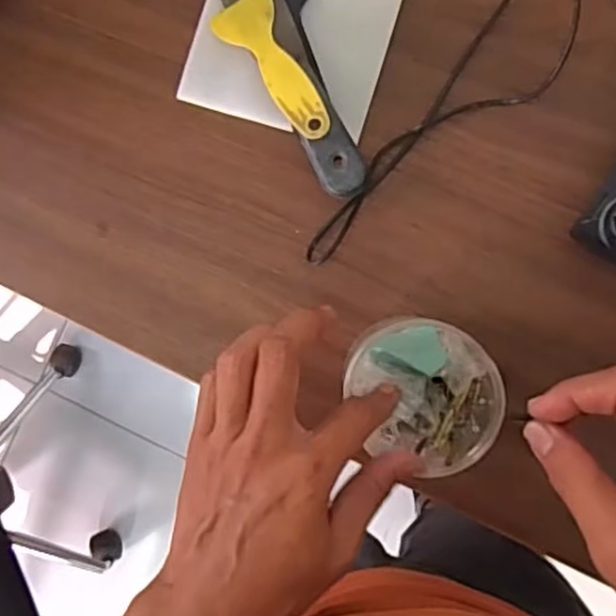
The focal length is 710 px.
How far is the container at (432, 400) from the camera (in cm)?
43.3
